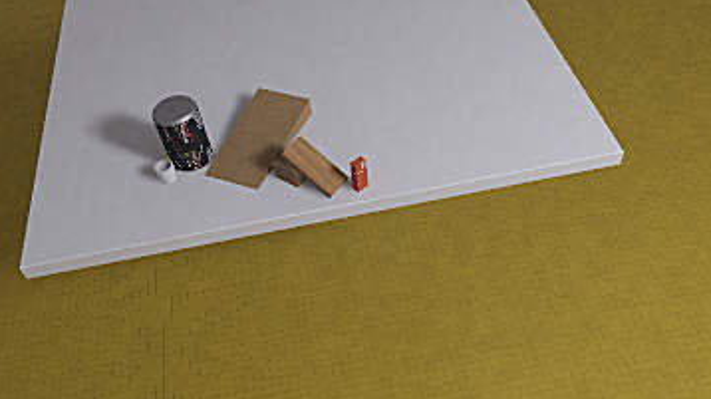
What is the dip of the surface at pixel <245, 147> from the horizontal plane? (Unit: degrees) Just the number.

9

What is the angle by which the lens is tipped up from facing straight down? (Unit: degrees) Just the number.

44

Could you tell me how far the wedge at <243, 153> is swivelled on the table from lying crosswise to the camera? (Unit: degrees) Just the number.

66

